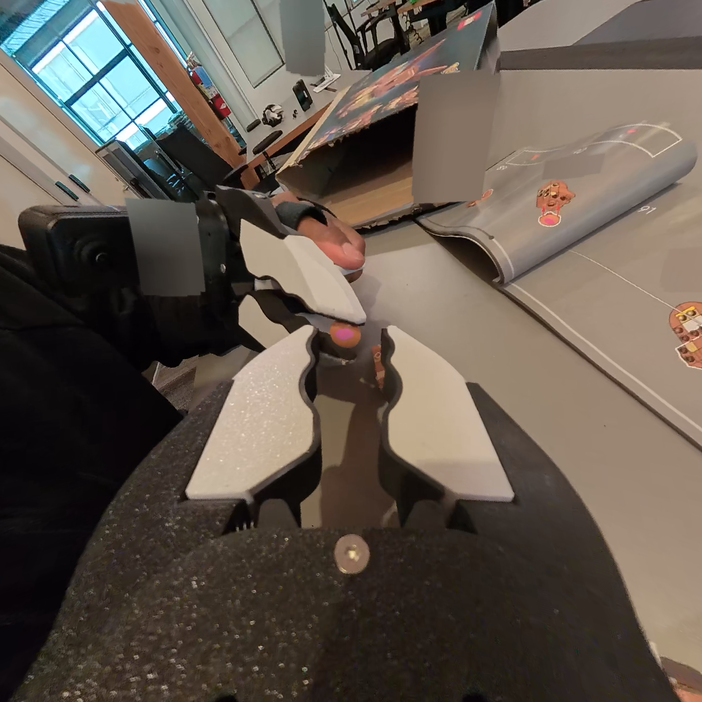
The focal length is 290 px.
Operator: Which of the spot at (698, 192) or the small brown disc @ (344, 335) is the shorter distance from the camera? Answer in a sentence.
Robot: In the comparison between the spot at (698, 192) and the small brown disc @ (344, 335), the closer to the camera is the small brown disc @ (344, 335).
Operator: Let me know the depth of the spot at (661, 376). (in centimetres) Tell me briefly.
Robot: The depth of the spot at (661, 376) is 14.2 cm.
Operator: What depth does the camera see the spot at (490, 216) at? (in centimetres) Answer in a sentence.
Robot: In camera coordinates, the spot at (490, 216) has a depth of 21.6 cm.
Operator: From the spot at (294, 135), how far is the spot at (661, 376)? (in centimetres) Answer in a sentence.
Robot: From the spot at (294, 135) to the spot at (661, 376) it is 177.4 cm.
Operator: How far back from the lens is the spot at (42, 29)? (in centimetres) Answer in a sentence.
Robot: Along the camera's viewing axis, the spot at (42, 29) is 327.3 cm out.
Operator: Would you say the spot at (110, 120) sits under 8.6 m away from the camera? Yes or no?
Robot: Yes
